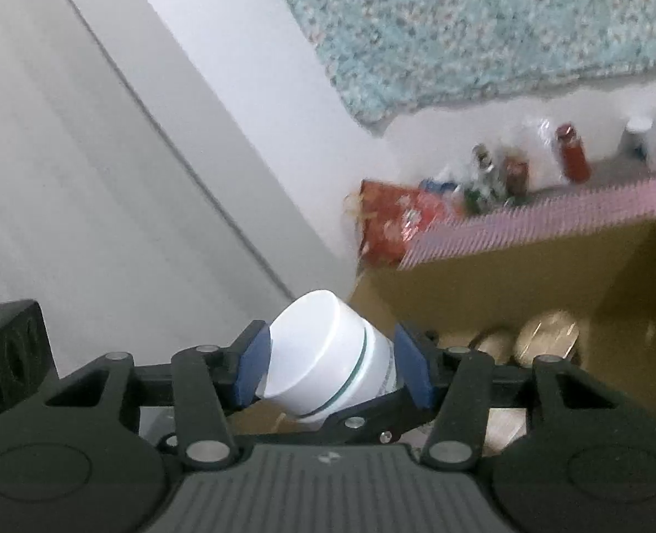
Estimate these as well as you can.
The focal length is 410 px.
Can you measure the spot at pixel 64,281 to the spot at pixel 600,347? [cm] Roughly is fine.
~118 centimetres

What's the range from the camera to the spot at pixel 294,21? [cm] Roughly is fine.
I'd estimate 131 centimetres.

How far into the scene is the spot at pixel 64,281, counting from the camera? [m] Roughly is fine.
Depth: 0.96 metres.

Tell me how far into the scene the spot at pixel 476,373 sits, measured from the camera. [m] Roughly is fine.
Looks like 0.09 metres.

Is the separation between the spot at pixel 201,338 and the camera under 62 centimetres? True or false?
False.

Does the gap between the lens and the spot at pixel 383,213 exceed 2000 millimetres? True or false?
False.

